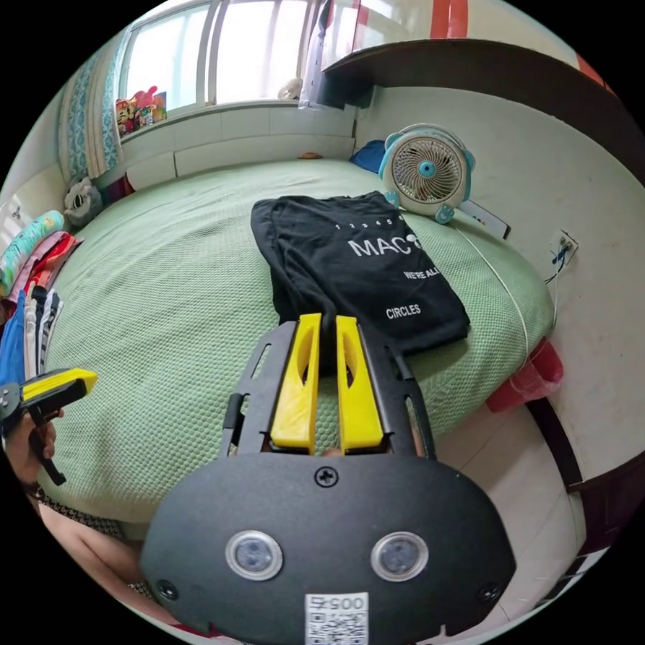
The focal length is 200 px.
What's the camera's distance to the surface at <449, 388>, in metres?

0.239 m

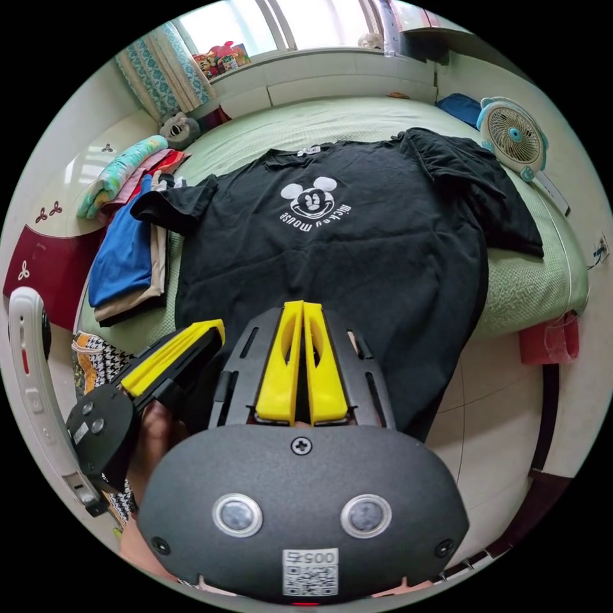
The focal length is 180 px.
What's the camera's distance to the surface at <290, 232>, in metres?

0.282 m

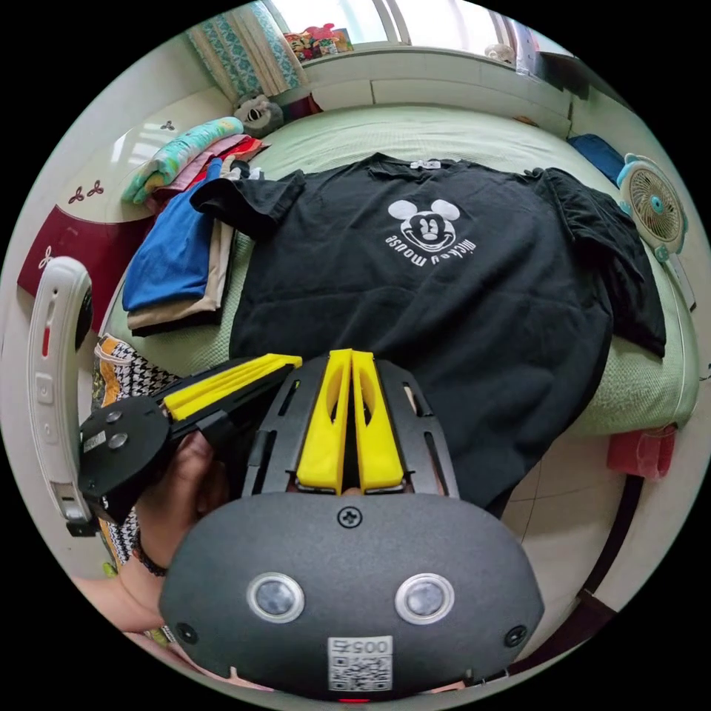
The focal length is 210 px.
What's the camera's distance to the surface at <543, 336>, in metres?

0.187 m

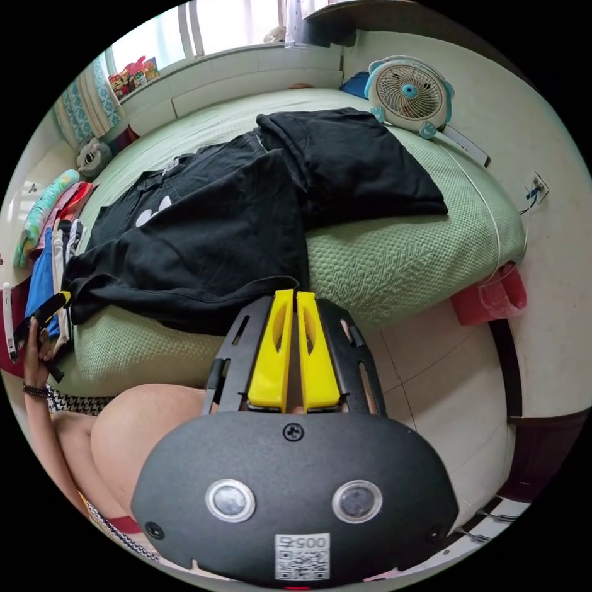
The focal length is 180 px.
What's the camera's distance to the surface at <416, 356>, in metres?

0.620 m

